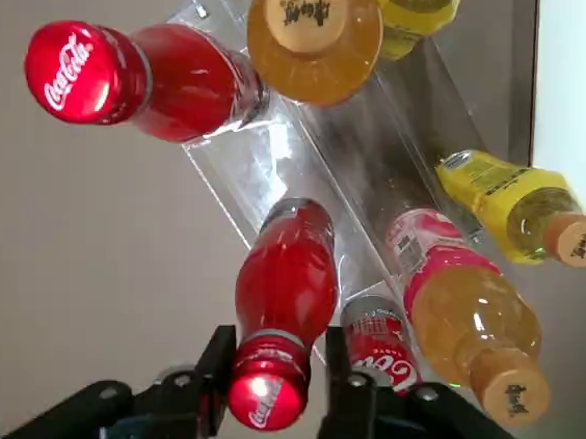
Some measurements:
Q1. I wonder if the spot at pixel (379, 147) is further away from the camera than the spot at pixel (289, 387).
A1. yes

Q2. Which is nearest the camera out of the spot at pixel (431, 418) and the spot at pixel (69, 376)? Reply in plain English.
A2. The spot at pixel (431, 418), it seems.

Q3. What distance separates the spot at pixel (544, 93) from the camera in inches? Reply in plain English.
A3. 15.8 inches from the camera.

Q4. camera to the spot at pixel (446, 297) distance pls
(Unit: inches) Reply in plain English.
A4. 9.0 inches.

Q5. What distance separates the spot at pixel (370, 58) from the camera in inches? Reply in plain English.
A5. About 7.2 inches from the camera.

